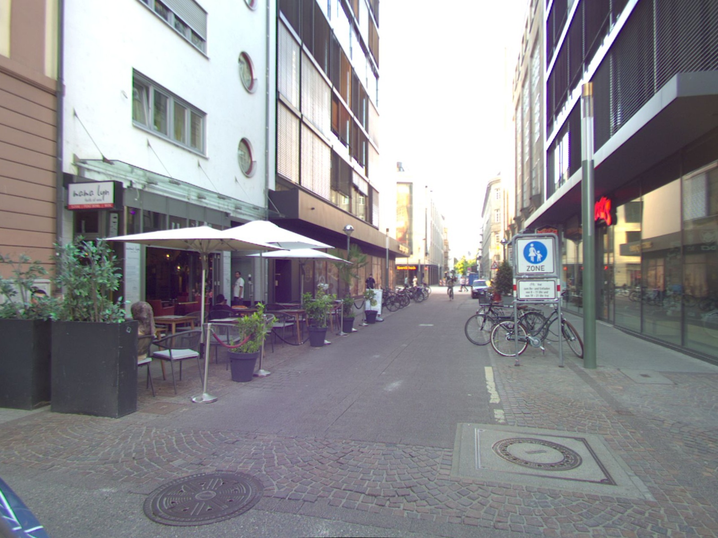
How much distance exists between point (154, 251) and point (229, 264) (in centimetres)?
515

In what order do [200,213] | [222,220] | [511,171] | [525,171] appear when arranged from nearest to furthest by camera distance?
[200,213], [222,220], [525,171], [511,171]

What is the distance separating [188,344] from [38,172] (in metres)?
4.39

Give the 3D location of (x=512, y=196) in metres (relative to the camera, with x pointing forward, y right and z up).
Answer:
(43.60, 14.83, 6.81)

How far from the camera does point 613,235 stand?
17.8 metres

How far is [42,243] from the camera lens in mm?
7755

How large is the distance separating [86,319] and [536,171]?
91.6ft

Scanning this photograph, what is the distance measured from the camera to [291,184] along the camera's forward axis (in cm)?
1876

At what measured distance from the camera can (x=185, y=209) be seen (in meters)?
11.8

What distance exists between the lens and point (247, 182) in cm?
1501

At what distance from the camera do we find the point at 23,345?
494cm

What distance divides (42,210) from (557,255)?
8827mm

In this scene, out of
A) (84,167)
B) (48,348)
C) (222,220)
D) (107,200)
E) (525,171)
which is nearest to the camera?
(48,348)

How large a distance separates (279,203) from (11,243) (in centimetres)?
978

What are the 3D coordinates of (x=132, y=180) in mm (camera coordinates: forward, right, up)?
(9852, -5029, 1911)

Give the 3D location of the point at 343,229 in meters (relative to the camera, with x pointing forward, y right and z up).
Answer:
(18.31, -0.66, 1.58)

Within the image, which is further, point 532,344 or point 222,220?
point 222,220

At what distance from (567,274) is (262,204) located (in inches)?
449

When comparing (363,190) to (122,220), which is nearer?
(122,220)

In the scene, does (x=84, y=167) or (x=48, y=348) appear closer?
(x=48, y=348)

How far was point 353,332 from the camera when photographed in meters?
12.7

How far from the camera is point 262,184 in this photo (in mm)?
16122

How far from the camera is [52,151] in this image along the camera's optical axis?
7.89 meters
